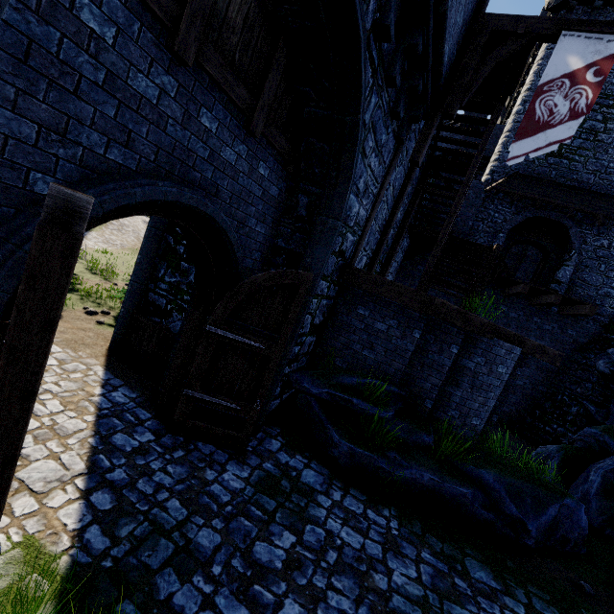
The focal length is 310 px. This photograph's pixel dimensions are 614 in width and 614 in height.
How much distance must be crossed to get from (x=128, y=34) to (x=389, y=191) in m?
7.20

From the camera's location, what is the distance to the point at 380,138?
6.38m

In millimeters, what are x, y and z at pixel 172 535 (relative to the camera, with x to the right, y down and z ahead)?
(-1640, 2785, 3736)

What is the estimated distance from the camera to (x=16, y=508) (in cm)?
337

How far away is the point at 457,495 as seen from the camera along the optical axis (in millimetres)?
5645

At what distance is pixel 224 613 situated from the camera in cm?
318

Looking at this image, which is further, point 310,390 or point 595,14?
point 595,14

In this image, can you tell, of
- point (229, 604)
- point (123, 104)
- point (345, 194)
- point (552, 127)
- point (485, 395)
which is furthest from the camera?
point (485, 395)

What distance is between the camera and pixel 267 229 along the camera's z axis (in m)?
5.79

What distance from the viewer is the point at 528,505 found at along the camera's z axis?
5.71 m

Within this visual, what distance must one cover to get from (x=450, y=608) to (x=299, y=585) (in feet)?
6.33

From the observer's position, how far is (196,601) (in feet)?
10.5

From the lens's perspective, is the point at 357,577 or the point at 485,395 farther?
the point at 485,395

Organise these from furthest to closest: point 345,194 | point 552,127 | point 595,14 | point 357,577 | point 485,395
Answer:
point 595,14
point 485,395
point 552,127
point 345,194
point 357,577

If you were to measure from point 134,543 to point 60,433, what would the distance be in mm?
2159

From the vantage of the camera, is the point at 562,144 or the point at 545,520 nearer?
the point at 545,520

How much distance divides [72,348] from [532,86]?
22146 millimetres

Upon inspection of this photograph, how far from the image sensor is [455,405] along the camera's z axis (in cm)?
777

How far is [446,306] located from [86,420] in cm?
704

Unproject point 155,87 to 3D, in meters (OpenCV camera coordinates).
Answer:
(-1.50, -2.17, 3.04)

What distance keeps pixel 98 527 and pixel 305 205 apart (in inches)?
218

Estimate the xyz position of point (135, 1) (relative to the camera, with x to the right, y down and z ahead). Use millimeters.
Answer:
(-1461, -2607, 2619)

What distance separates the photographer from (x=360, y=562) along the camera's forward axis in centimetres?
413
